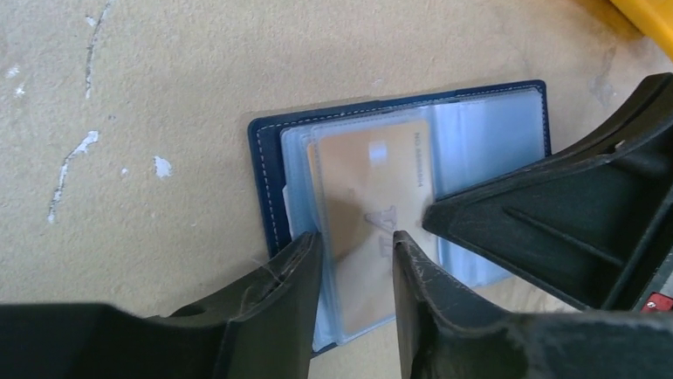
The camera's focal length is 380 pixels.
Input: side-to-side offset of the card holder @ (484, 121) from fingertips
Reply in plain English.
Output: With respect to the gripper tips, the lateral displacement of the card holder @ (484, 121) is 6.4 cm to the right.
Input: How far in front of the end effector tip, along its axis, is the card holder @ (484, 121)? Reply in plain English.
Output: The along-axis distance from the fingertips to the card holder @ (484, 121) works out to 7.0 cm.
